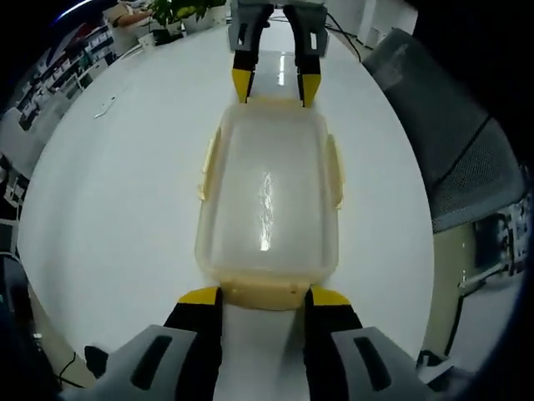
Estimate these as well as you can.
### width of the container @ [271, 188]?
Just about 116 mm.

